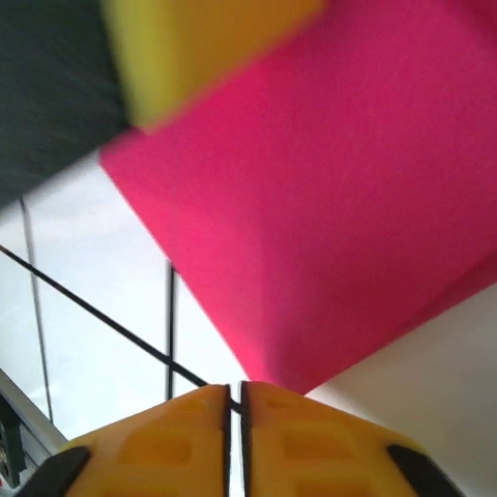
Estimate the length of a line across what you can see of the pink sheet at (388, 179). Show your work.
True size ≈ 6.0 cm
Endpoints: (297, 37), (464, 296)
Size in pixels = √((464 - 297)² + (296 - 37)²) = 308 px
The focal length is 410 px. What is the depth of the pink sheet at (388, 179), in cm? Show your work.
Distance = focal length · true size / size in pixels = 410 · 6.0 / 308 = 8.0 cm
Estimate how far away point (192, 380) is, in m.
0.14
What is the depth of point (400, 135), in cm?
7.4
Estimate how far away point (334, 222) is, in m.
0.09
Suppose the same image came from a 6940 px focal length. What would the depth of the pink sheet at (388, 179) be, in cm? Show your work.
Distance = focal length · true size / size in pixels = 6940 · 6.0 / 308 = 135.2 cm
